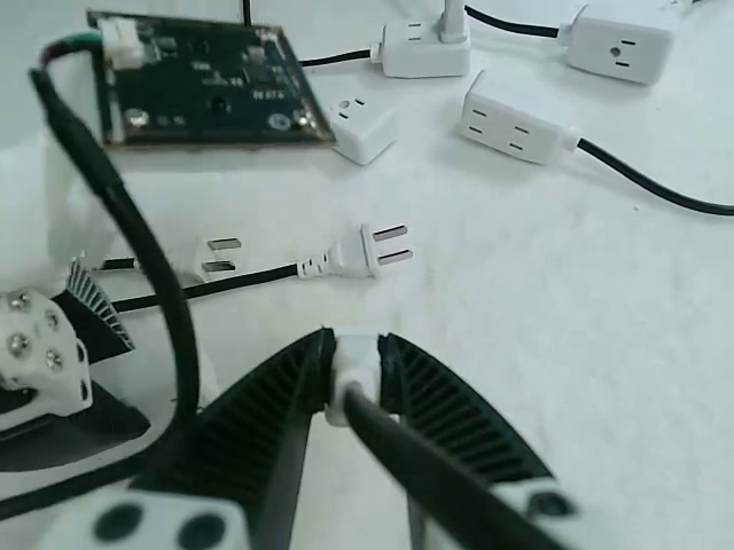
Input: The loose plug near 368,249 is how far from the camera, in centimetres? Number only.
Output: 22.7
Input: How far off is the point at 632,296 from whoever took this picture, in centimetres? Number only.
Output: 20.8
Input: Distance of the point at 481,259 relative to the white plug near 349,372, in centimetres? Number only.
Output: 12.5
Input: Can you tell me whether the white plug near 349,372 or the point at 657,476 is closer to the camera?
Output: white plug near 349,372
Input: Which object lies further away from the lens, the point at 711,190 or the point at 295,406?
Output: point at 711,190
Input: Would you say the point at 481,259 is behind the point at 312,374, depth-wise, from the camera's view? Yes or no?
Output: Yes.
Input: How far is the loose plug near 368,249 located from the point at 711,190, in centimetres? Number only.
Output: 14.9
Input: How far do you reckon the point at 657,476 is from the point at 312,374, in centimetres? Number only.
Output: 13.5
